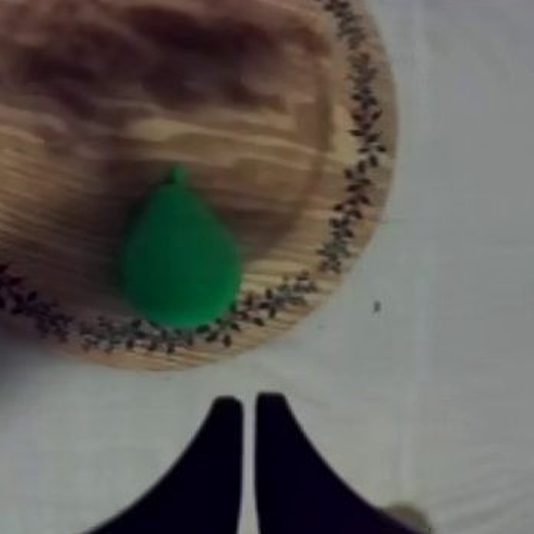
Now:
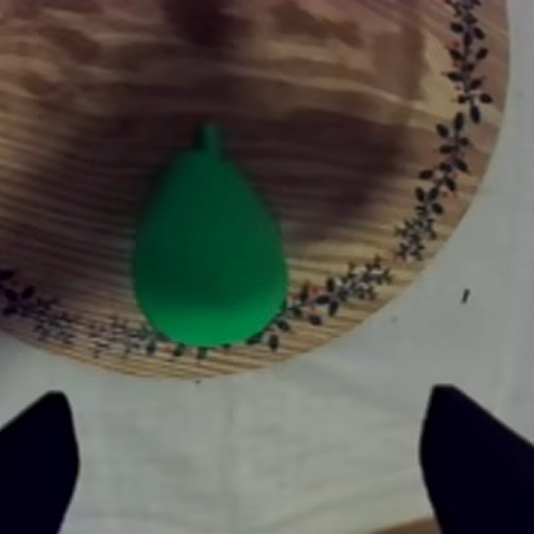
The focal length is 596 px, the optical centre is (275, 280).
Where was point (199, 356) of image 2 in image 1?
[168, 351]
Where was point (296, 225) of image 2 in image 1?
[241, 246]
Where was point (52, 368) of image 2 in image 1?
[49, 366]
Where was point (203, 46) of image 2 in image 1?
[172, 110]
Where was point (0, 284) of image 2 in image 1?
[10, 289]
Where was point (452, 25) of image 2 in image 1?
[353, 95]
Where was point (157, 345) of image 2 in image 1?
[135, 342]
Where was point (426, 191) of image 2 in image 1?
[339, 220]
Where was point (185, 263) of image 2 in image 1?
[165, 257]
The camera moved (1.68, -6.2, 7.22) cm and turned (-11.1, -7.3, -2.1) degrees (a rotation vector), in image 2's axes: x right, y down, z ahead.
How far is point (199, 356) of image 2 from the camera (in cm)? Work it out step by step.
Match in image 1: (168, 351)
Lens distortion: small
Corrected for the turn = (168, 351) rotated by (11.1, 7.3, 2.1) degrees = (245, 232)
Disparity in y = 232 − 356 = -124 px
Pixels from centre = 232 − 280 = -48 px
Depth = (focal length × move down − pixels from centre × move ahead) / disparity = (596 × (-6.2) − (-48) × 7.22) / (-124) = (-3695.2 − (-346.56)) / (-124) = -3348.64 / (-124) = 27.0 cm
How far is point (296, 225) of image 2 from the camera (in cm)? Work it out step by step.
Match in image 1: (241, 246)
Lens distortion: small
Corrected for the turn = (241, 246) rotated by (11.1, 7.3, 2.1) degrees = (321, 127)
Disparity in y = 127 − 225 = -98 px
Pixels from centre = 127 − 280 = -153 px
Depth = (focal length × move down − pixels from centre × move ahead) / disparity = (596 × (-6.2) − (-153) × 7.22) / (-98) = (-3695.2 − (-1104.66)) / (-98) = -2590.54 / (-98) = 26.4 cm
